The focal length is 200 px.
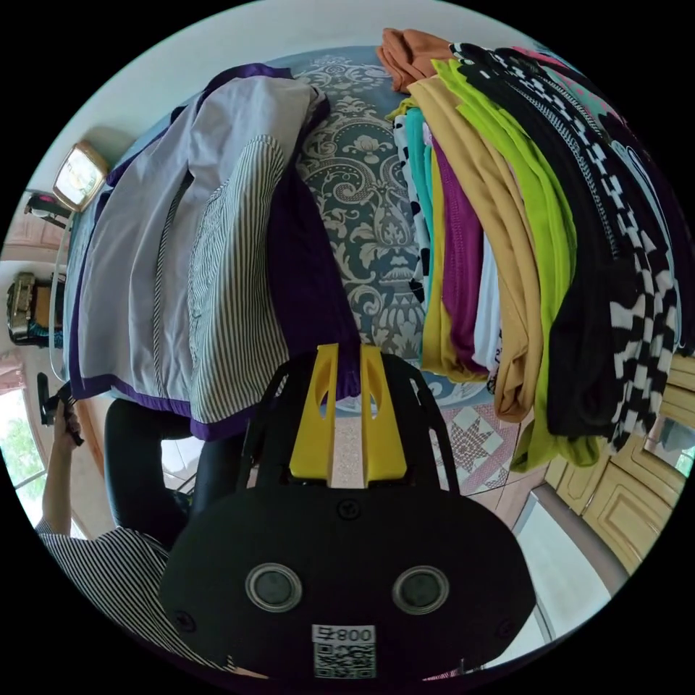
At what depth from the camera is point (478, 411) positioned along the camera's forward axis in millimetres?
804

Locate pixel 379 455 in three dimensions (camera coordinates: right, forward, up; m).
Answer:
(0.010, 0.065, -0.035)

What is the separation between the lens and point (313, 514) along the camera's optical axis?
0.04 meters

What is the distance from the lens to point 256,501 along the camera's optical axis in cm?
4.4

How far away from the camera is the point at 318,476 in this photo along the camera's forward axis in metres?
0.06

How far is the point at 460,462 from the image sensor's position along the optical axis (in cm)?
84.4

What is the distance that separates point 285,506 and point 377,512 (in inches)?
0.97

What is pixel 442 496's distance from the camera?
0.05m

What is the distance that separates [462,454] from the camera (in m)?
0.84

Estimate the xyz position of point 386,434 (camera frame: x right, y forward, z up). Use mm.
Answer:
(13, 71, -30)

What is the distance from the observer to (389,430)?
0.07 m

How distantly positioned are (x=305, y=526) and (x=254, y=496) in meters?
0.02

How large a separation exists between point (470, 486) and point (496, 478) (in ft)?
0.58

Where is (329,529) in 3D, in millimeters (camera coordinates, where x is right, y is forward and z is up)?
(-6, 39, -44)

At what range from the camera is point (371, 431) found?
72mm
